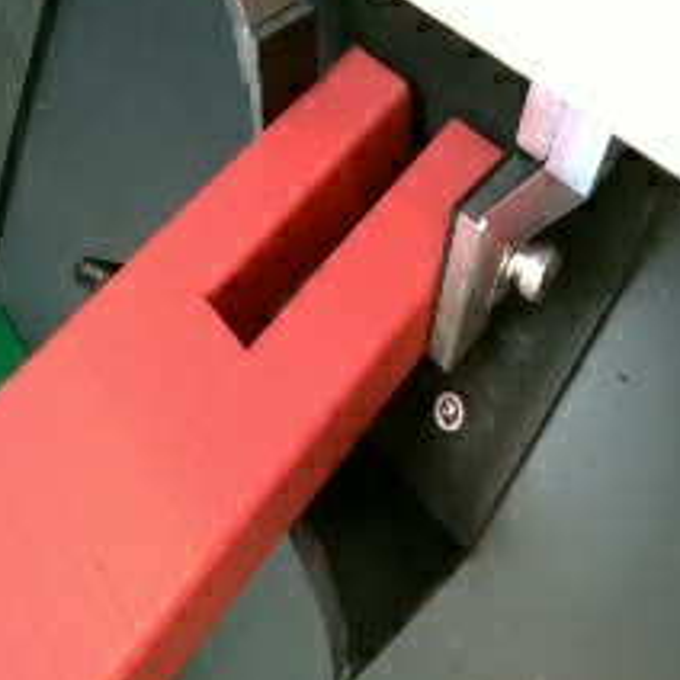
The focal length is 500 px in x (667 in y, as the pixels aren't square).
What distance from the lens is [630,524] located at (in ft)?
0.45

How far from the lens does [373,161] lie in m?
0.15

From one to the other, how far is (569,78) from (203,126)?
0.19m

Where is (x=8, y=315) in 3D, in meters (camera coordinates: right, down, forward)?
(-0.224, -0.012, 0.333)

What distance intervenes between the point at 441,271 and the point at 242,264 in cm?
5.2

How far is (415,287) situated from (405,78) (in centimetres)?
5.7

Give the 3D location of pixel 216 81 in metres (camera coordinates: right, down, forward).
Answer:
(-0.056, -0.088, 0.227)

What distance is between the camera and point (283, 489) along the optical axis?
0.11 m

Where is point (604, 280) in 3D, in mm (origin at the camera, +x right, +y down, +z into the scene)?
(71, -12, 135)

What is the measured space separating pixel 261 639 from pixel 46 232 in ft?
0.75

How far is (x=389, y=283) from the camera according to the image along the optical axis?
0.13 m

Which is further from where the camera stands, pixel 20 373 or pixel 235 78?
pixel 235 78

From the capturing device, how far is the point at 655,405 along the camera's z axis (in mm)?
136

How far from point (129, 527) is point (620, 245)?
5.10 inches

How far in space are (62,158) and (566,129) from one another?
0.962ft

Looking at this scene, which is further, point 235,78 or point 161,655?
point 235,78

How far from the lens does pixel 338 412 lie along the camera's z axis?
116 mm

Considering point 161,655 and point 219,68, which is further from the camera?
point 219,68

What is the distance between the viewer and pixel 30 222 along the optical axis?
0.32 metres

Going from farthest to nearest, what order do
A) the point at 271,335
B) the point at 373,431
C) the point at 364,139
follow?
the point at 373,431 > the point at 364,139 > the point at 271,335

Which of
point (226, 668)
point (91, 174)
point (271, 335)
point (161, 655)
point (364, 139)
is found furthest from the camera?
point (91, 174)

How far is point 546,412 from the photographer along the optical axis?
144mm

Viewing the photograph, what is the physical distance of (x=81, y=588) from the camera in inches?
3.97
